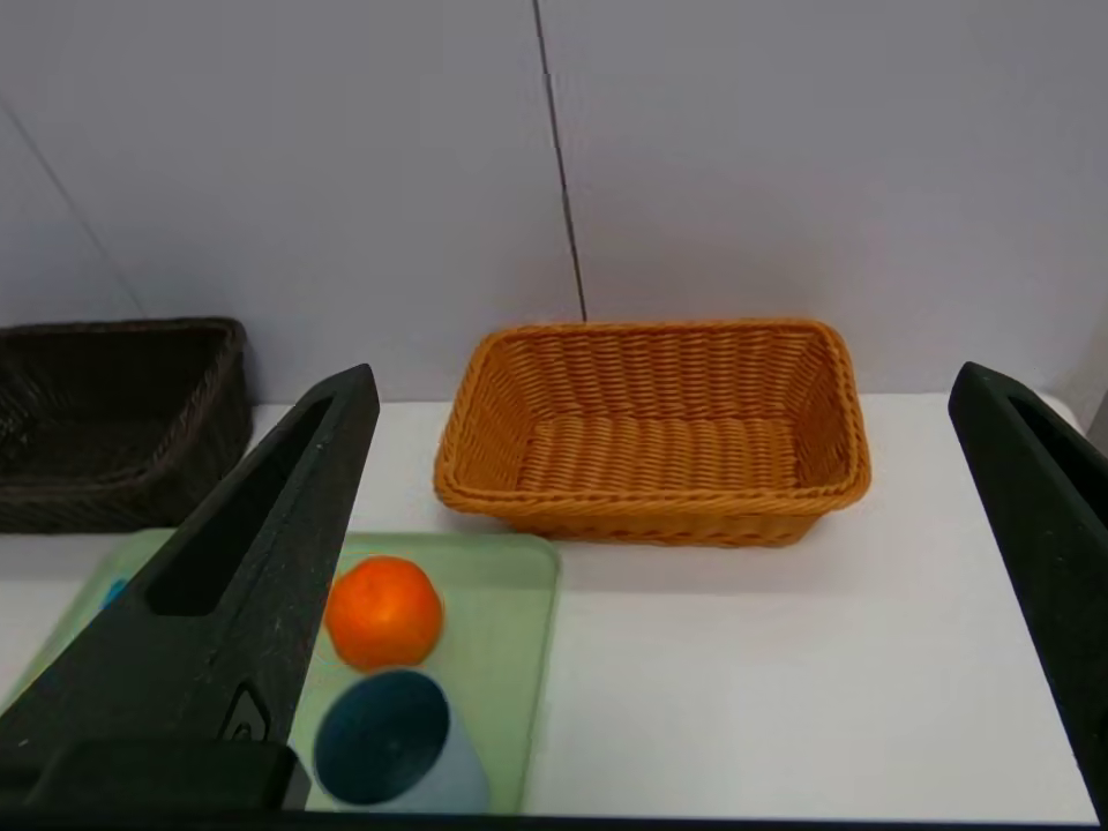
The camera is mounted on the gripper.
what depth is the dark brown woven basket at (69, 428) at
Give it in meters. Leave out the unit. 0.707
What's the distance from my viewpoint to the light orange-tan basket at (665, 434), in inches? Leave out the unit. 24.5
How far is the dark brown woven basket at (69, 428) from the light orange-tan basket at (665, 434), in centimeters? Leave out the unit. 56.5
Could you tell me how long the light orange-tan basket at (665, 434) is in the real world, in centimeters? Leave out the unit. 28.8
